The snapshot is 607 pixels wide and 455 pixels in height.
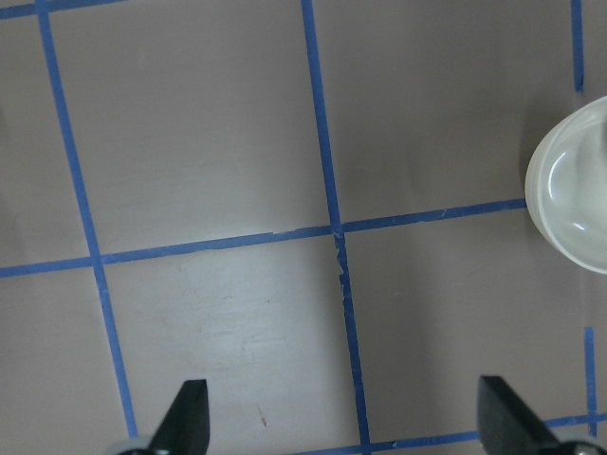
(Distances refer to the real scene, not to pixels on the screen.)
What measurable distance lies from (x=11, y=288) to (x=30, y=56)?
226mm

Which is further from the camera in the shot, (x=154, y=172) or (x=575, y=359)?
(x=575, y=359)

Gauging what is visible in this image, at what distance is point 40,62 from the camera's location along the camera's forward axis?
405 millimetres

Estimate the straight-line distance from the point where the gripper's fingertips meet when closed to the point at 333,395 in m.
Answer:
0.320

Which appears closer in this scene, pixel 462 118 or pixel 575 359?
pixel 462 118

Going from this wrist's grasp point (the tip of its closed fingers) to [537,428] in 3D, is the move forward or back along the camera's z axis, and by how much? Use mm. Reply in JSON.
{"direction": "back", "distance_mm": 49}

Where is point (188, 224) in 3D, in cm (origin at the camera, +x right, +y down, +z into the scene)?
(-11.5, -0.5, 43.0)

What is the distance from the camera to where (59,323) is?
445 millimetres

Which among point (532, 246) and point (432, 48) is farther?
point (532, 246)

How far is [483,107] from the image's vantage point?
1.360 ft

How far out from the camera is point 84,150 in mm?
418

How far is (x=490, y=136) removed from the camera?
0.419 m

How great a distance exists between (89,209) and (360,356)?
12.08 inches

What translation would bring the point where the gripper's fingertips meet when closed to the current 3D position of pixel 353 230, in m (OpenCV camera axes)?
(0.034, -0.056, 0.272)

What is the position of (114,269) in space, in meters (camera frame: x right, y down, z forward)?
(-0.190, 0.040, 0.436)

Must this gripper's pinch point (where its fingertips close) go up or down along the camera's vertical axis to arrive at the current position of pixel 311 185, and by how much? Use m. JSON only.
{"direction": "up", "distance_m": 0.100}

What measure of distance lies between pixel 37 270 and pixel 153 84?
21.7 centimetres

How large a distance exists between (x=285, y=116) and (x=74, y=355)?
0.323m

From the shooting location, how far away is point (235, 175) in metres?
0.423

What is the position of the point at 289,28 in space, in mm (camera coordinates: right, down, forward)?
(-15, -184, 403)

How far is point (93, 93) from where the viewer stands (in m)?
0.410

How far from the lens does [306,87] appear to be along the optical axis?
411mm

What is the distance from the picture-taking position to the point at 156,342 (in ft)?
1.471

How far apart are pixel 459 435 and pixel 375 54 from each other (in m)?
0.397
